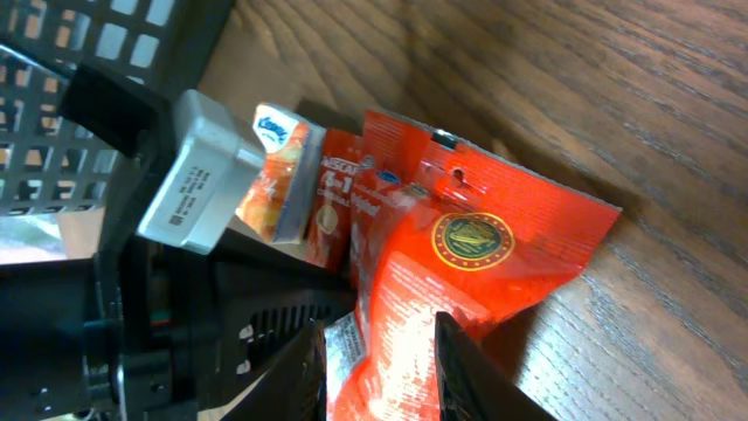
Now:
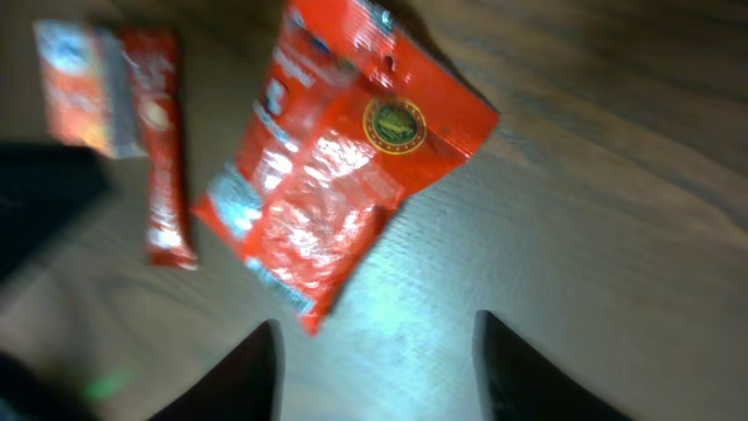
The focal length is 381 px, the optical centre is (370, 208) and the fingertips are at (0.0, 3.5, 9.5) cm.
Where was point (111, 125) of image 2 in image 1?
[278, 211]
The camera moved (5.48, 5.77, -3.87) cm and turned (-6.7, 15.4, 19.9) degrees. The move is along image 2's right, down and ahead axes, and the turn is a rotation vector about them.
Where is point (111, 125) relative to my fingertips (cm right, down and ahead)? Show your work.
Match in image 1: (278, 211)
Lens distortion: small
Without the rotation = (278, 211) rotated by (6.7, -15.4, -19.9) degrees = (160, 219)
Disparity in y = 219 - 125 = 94 px
Pixels from centre = 219 - 208 = 11 px
Depth = (focal length * move down - pixels from centre * move ahead) / disparity = (381 * 5.77 - 11 * (-3.87)) / 94 = (2198.37 - (-42.57)) / 94 = 2240.94 / 94 = 23.8 cm
Right of the camera ≈ -16.4 cm
Down from the camera ≈ -5.3 cm
From the fingertips = (right, down, depth) - fingertips = (-16.4, -5.3, 23.8) - (0.0, 3.5, 9.5) = (-16.4, -8.8, 14.3) cm
If I closed now, would that point be between the fingertips? no
